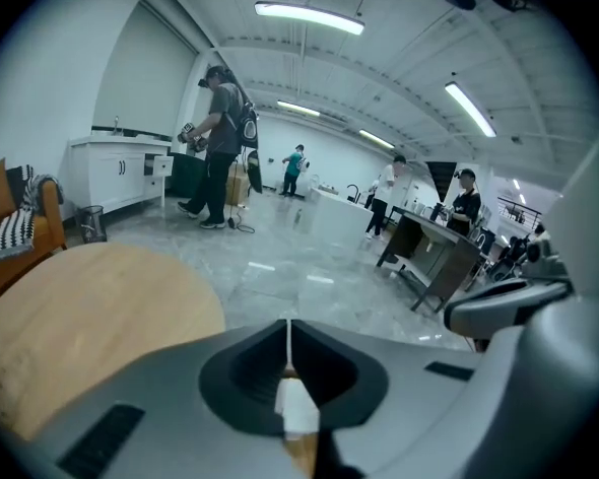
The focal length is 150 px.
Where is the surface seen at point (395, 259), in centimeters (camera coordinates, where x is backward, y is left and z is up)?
(-204.3, -140.2, -27.8)

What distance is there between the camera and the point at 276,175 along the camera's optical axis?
15.822 ft

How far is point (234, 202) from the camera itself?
2263 millimetres

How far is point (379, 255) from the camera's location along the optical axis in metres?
2.181

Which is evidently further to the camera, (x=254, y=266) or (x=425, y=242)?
(x=425, y=242)

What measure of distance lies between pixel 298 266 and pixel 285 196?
365.7 centimetres

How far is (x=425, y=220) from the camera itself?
120.3 cm

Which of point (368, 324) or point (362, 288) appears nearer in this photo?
point (368, 324)

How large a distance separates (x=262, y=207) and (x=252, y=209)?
31.1 centimetres

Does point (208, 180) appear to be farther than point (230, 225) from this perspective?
No

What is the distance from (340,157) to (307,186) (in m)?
1.447

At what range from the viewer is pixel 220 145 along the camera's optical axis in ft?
3.485

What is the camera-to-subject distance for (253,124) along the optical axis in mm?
1086

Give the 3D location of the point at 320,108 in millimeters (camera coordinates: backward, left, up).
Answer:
(-3654, -646, 3782)

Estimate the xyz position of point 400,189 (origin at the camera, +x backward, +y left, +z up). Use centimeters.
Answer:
(-508.8, -377.6, 189.1)

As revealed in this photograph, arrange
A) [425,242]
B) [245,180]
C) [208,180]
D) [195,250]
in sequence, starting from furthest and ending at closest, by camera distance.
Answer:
1. [245,180]
2. [425,242]
3. [208,180]
4. [195,250]

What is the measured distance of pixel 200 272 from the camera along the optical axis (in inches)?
32.65

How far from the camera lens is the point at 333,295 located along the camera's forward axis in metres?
1.045

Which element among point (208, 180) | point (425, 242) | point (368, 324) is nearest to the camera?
point (368, 324)

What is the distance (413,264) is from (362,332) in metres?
1.283

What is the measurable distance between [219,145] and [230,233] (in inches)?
31.86

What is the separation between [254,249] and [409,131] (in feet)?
16.024

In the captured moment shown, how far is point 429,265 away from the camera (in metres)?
1.339
